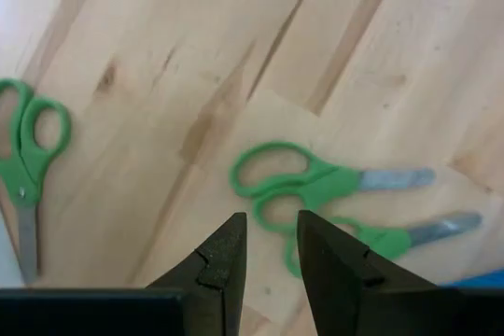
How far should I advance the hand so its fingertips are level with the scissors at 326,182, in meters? 0.079m.
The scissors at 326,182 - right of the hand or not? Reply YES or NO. YES.
